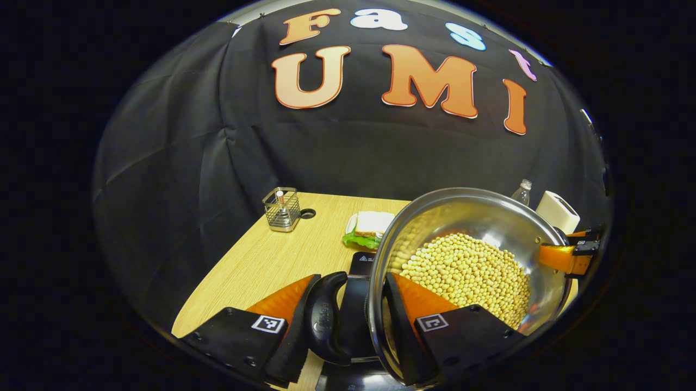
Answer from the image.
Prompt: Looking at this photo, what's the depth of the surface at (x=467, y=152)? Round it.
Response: The camera is 0.51 m from the surface at (x=467, y=152).

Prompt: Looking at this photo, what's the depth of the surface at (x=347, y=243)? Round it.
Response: The camera is 0.40 m from the surface at (x=347, y=243).

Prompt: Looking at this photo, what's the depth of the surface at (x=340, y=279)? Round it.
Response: The camera is 0.12 m from the surface at (x=340, y=279).

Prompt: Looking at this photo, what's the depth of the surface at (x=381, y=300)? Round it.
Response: The camera is 0.09 m from the surface at (x=381, y=300).

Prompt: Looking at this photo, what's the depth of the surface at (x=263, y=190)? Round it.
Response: The camera is 0.74 m from the surface at (x=263, y=190).

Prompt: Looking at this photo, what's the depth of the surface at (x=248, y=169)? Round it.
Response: The camera is 0.67 m from the surface at (x=248, y=169).

